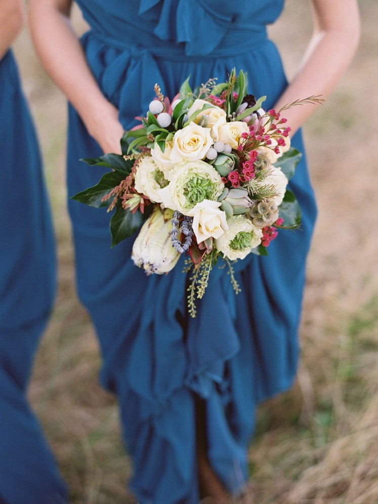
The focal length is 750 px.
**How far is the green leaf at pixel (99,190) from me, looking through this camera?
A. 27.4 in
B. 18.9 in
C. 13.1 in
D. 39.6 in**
D

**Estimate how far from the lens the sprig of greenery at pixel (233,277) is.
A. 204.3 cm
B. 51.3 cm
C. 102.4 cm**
C

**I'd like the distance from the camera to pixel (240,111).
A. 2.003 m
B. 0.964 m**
B

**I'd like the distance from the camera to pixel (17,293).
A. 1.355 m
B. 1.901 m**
A

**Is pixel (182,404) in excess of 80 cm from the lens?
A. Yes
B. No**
A

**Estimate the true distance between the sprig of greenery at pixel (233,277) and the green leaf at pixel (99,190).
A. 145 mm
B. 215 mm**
B

